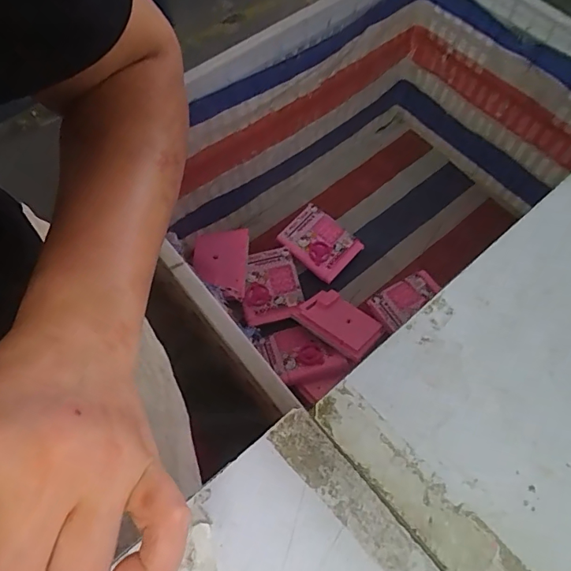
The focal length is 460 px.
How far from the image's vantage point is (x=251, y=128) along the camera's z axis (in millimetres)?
901

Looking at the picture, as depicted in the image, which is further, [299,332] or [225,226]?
[225,226]

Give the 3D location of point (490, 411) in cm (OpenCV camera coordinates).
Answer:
(11.7, 7.2, 26.4)

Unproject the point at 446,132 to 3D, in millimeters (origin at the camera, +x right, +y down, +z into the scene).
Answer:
(392, -373, 1124)

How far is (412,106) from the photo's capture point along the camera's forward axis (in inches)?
45.61

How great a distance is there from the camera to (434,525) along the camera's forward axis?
23.8 cm

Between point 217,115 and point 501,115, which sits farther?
point 501,115

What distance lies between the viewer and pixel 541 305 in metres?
0.296

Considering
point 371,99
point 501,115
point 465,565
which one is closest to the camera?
point 465,565

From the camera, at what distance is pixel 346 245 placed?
104.8 centimetres

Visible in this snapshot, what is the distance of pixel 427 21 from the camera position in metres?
0.963

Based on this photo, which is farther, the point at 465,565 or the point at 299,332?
the point at 299,332

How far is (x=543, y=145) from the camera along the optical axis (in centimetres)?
97.1

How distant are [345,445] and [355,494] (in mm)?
26

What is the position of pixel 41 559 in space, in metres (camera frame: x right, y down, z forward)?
(-0.078, 0.088, 0.149)

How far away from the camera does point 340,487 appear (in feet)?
0.831

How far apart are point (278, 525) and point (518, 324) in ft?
0.614

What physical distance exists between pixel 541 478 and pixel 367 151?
3.391 feet

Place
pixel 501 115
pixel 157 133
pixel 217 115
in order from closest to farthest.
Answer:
pixel 157 133, pixel 217 115, pixel 501 115

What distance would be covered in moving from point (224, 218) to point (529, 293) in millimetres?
860

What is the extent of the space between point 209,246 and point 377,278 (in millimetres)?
387

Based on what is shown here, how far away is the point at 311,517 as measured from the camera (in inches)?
9.71

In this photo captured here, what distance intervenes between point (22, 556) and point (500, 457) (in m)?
0.228
